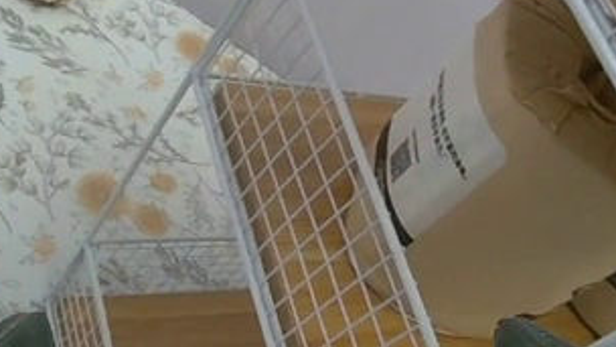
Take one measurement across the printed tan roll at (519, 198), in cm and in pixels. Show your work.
Real span ~ 9.7 cm
Edge pixels: (446, 67), (572, 292)
Apparent span = sqrt((572 - 446)**2 + (292 - 67)**2) = 258 px
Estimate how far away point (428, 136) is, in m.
0.293
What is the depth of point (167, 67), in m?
0.697
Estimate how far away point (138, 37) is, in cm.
70.0
